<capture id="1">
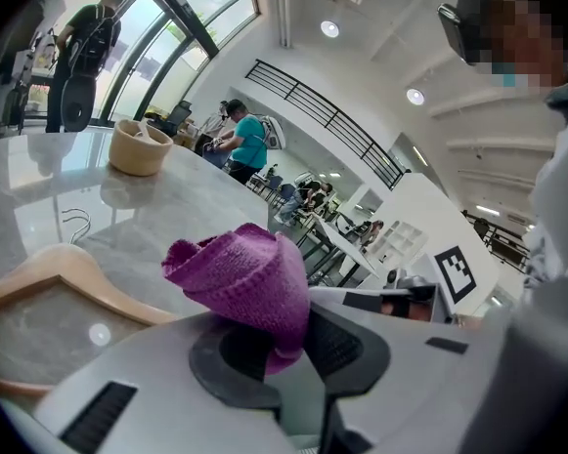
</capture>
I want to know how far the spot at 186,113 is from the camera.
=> 2.14 m
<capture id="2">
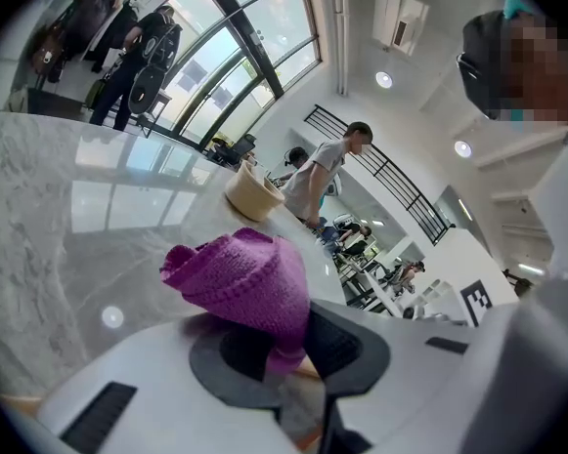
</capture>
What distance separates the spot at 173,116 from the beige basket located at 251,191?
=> 3.33 m
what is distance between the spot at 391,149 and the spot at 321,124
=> 2.43 m
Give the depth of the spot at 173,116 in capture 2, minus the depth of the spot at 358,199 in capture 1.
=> -2.49 m
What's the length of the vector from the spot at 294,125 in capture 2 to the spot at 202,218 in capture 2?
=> 5.41 m
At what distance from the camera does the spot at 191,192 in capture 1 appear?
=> 0.38 m
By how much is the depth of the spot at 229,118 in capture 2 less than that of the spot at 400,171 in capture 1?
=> 1.12 m
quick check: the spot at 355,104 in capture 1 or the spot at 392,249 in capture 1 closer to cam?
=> the spot at 392,249 in capture 1
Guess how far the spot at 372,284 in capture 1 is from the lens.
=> 2.91 m
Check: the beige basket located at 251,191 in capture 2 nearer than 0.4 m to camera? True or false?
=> true
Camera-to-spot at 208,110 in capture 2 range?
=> 2.42 m
